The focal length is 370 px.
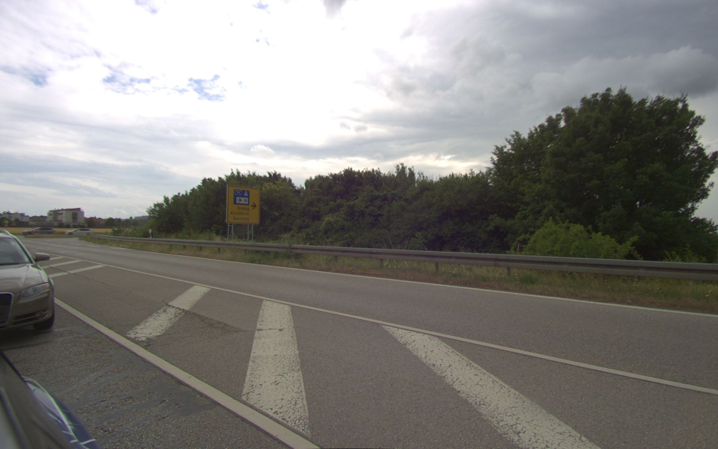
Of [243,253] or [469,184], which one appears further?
[469,184]

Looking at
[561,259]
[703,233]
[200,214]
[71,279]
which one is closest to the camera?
[561,259]

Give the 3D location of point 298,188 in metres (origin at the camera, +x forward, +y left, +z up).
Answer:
(38.63, 5.67, 3.50)

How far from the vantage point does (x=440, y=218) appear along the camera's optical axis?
74.4ft

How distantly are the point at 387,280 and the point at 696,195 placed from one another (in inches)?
631

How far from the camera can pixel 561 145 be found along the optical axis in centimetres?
1697

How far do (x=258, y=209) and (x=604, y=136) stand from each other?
1706 centimetres

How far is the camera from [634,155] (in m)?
16.0

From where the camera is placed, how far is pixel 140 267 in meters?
14.2

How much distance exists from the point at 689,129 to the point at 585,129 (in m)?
3.79

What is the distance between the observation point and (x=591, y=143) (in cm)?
1583

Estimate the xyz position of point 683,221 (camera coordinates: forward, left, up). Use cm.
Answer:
(1407, -1245, 7)

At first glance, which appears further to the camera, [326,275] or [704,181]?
[704,181]

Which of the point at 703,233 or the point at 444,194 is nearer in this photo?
the point at 703,233

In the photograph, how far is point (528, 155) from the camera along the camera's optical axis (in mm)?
22652

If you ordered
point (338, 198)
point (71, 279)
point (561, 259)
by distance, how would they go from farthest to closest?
1. point (338, 198)
2. point (71, 279)
3. point (561, 259)

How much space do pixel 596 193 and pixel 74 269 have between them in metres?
23.5

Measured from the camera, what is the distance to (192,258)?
705 inches

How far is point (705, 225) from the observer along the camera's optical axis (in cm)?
1645

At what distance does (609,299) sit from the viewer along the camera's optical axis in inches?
277

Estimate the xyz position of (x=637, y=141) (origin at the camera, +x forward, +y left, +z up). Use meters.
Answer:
(15.53, -11.81, 3.29)

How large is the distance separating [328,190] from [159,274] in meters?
19.4

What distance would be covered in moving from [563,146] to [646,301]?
1163 centimetres
